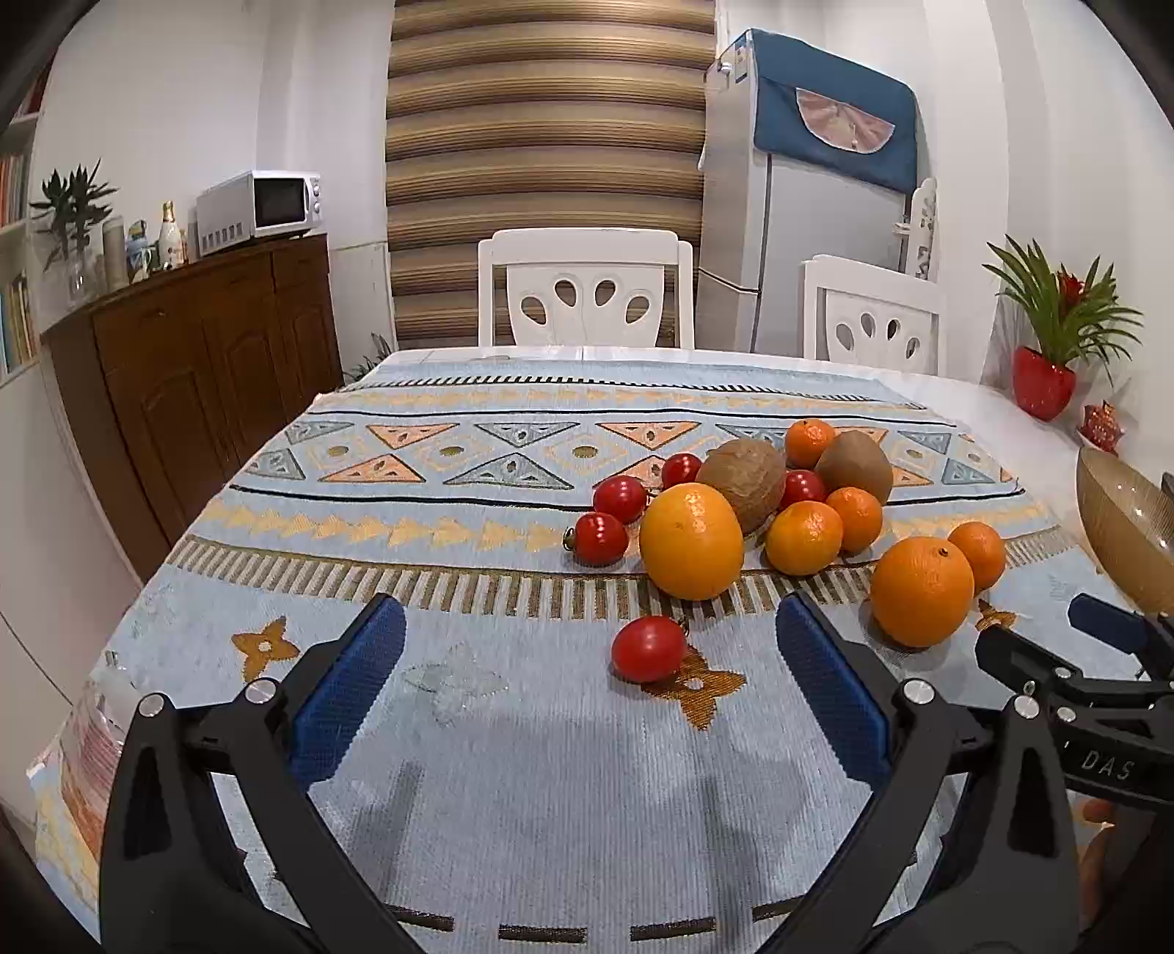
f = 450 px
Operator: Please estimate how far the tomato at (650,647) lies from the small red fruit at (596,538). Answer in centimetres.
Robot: approximately 7.3 centimetres
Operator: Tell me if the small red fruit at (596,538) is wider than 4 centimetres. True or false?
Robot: false
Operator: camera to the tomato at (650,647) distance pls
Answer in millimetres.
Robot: approximately 162 millimetres
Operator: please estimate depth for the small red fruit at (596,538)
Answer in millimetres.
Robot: approximately 224 millimetres
